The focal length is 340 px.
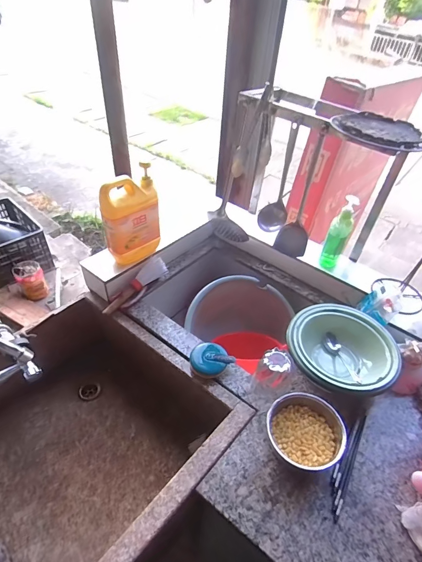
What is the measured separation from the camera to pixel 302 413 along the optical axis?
0.674 m

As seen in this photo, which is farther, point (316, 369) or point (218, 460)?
point (316, 369)

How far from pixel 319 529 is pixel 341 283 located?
0.606 metres

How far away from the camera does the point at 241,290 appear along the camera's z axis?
3.834 ft

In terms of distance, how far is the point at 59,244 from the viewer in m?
2.280

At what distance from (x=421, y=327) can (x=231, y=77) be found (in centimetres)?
93.0

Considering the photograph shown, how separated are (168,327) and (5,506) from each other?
0.536 m

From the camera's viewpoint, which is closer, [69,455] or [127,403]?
[69,455]

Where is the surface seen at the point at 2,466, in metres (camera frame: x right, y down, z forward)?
(-0.508, 0.453, 0.809)

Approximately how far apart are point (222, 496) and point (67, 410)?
52.8 cm

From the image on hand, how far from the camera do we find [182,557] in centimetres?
101.9

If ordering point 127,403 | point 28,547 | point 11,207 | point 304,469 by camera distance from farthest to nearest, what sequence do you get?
point 11,207
point 127,403
point 28,547
point 304,469

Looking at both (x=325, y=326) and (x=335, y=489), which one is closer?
(x=335, y=489)

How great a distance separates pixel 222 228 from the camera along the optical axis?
101.4 cm

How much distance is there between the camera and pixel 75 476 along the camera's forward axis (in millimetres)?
786

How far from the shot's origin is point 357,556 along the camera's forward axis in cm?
52.8

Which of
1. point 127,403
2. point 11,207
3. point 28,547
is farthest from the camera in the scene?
point 11,207

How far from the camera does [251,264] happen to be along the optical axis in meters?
1.065

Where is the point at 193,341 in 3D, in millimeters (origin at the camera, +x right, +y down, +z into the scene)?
(-42, 152, 834)

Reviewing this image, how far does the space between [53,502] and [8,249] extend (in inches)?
61.13

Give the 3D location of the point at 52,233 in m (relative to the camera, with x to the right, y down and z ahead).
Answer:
(-1.117, -0.328, 2.479)

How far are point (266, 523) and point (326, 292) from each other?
0.630 m

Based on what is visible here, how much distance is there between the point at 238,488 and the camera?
1.954 ft
